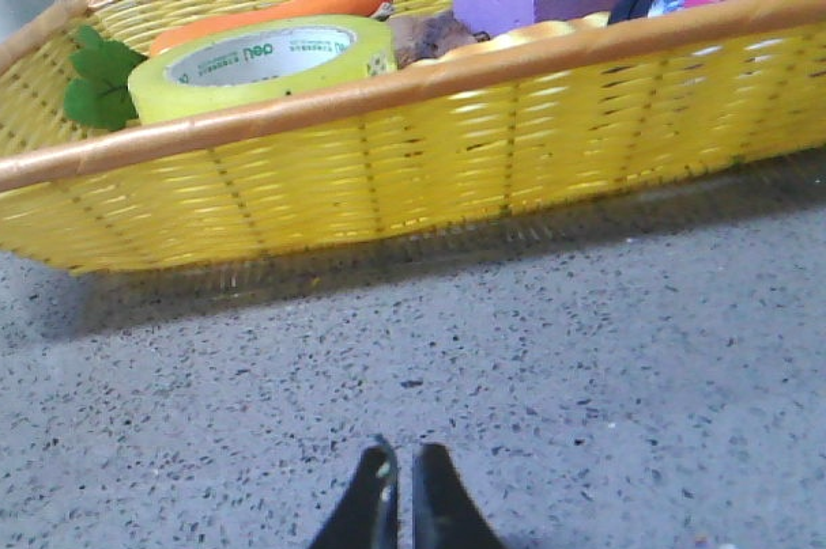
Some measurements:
In a left-to-right mirrored copy of this picture, which half holds the tape: left or right?
right

Which way, left or right, should the tape be pushed, as seen from the camera, to bring it to the middle of the picture?
right

